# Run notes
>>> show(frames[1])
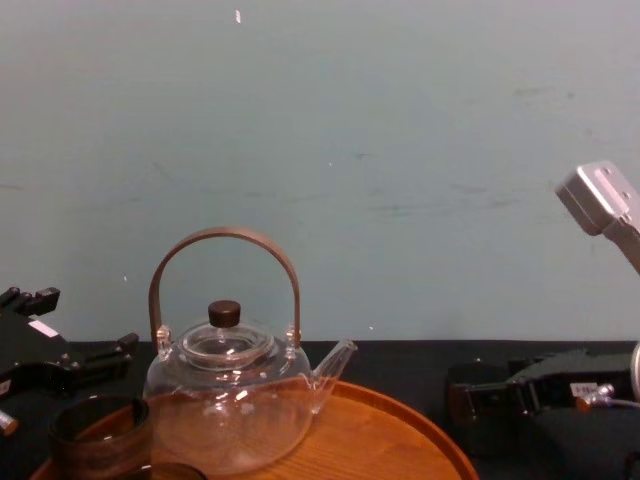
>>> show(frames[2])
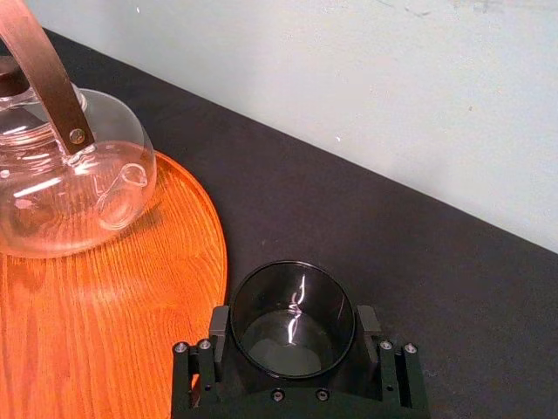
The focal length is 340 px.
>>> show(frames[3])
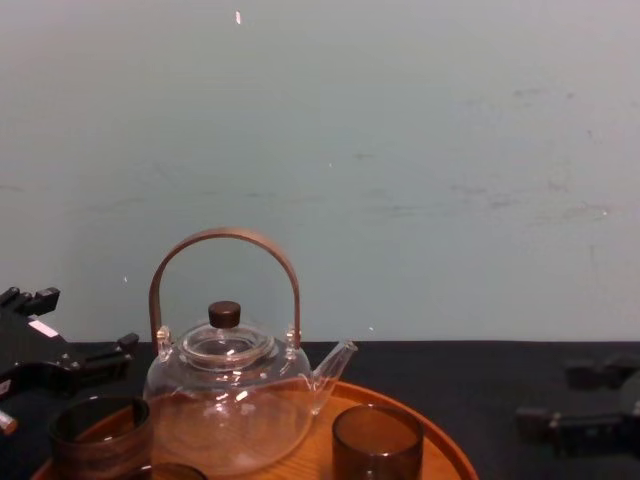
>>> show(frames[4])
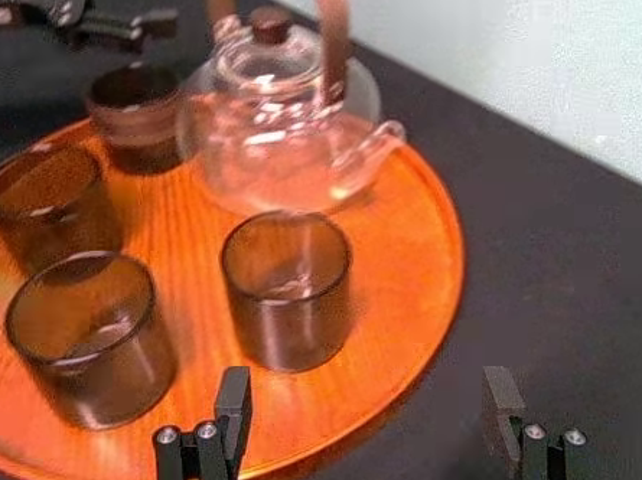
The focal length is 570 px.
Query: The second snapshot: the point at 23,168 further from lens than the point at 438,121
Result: No
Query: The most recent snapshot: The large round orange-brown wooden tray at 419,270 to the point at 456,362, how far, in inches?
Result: Around 2.6 inches.
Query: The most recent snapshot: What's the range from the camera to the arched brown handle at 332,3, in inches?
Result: Somewhere near 11.6 inches.
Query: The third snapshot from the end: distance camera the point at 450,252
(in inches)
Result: It's roughly 11.0 inches from the lens.
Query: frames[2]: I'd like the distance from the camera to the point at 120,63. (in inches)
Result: Around 19.4 inches.
